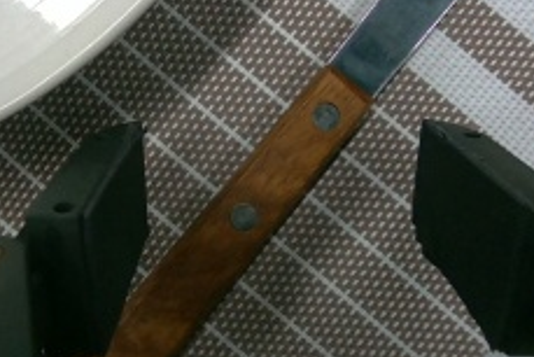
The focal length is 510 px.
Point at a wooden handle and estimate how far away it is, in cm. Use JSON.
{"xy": [199, 269], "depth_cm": 11.0}
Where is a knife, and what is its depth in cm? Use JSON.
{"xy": [171, 302], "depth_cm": 11.0}
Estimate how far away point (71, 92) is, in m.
0.120
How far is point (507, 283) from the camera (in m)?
0.069
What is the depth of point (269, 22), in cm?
11.9
